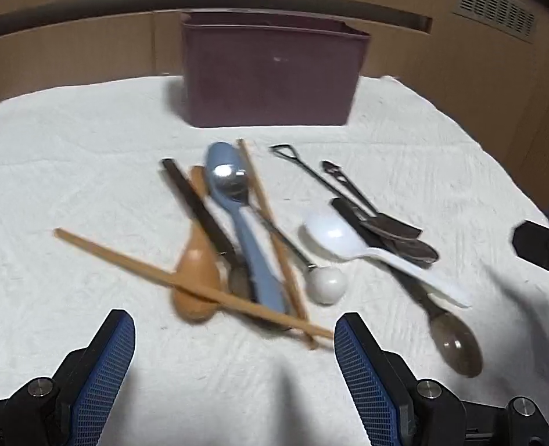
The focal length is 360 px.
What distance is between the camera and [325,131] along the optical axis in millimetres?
370

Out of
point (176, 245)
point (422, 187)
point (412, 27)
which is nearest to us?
point (176, 245)

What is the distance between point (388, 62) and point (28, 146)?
530 millimetres

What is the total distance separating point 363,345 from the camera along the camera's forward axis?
0.321 feet

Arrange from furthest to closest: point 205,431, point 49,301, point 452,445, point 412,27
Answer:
point 412,27
point 49,301
point 205,431
point 452,445

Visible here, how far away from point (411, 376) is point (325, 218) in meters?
0.172

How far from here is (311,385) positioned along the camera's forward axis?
169 mm

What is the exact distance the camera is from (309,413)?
158mm

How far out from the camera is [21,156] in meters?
0.273

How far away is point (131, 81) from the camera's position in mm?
413

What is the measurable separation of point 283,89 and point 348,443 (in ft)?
1.006

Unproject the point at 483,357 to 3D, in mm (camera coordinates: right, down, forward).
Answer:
(137, 85, 190)

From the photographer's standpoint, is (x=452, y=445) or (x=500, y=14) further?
(x=500, y=14)

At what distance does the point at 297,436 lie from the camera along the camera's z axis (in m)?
0.148

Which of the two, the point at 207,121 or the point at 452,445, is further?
the point at 207,121

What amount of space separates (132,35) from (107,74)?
0.203 ft

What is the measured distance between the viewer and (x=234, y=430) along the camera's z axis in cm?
14.6

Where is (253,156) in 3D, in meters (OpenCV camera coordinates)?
(-0.019, -0.059, 0.314)

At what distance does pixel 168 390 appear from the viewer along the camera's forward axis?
0.155 m

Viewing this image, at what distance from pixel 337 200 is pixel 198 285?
0.137m

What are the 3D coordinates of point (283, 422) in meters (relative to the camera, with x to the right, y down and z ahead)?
(0.006, 0.095, 0.153)

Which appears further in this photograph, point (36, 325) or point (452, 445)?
point (36, 325)

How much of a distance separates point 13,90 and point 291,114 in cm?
37.0
